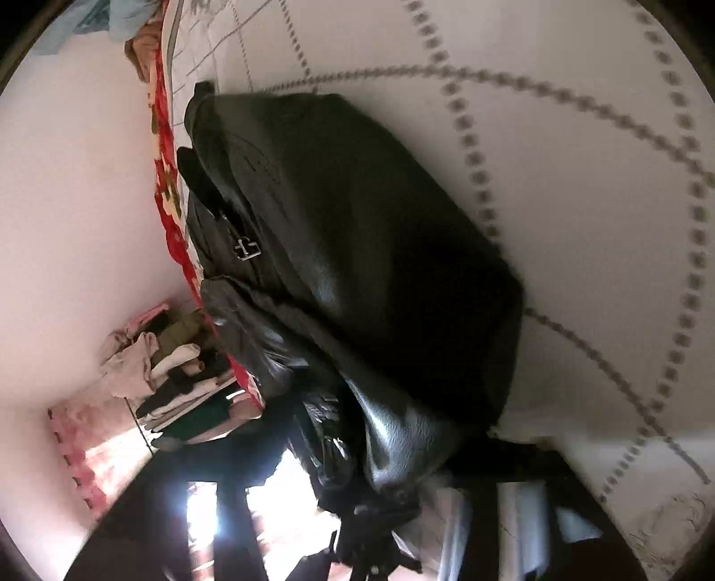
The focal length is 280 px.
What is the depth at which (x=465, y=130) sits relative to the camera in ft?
0.227

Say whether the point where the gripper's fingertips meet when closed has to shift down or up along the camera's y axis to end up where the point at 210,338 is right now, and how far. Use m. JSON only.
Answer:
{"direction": "down", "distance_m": 0.219}

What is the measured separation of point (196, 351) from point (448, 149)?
2.005m

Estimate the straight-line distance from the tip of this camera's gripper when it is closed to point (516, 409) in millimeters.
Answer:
76

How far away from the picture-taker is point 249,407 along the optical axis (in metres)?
1.808

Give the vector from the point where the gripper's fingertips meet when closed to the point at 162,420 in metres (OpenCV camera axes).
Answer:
(-1.442, 0.823, 1.390)

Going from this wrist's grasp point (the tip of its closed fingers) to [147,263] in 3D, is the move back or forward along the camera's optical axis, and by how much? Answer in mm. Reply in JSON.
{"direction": "forward", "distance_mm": 1263}

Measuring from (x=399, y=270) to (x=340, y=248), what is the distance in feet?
0.068

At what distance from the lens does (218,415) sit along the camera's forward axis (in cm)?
167.6

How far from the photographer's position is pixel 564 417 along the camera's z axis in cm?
8.1

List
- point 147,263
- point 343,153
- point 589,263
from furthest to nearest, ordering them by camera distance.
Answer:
point 147,263 → point 343,153 → point 589,263

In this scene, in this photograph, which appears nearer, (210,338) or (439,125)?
(439,125)

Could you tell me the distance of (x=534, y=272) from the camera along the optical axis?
0.073 metres

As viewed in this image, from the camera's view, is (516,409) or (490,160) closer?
(490,160)

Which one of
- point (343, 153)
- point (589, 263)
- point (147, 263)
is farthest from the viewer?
point (147, 263)

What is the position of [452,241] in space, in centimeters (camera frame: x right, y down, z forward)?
(2.9, -1.9, 7.9)

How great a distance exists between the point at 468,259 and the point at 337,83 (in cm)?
9.6

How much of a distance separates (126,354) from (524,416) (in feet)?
7.710

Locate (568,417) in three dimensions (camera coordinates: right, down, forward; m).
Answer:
(0.085, 0.045, 0.079)

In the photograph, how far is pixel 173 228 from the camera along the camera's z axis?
940 millimetres

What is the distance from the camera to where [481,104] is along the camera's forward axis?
0.198ft

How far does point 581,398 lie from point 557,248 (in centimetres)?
5.7

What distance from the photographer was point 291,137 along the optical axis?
3.24 inches

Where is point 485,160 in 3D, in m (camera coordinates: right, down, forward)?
(0.039, -0.044, 0.070)

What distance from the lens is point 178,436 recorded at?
151.4 centimetres

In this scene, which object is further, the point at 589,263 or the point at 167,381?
the point at 167,381

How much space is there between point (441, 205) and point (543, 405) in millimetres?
89
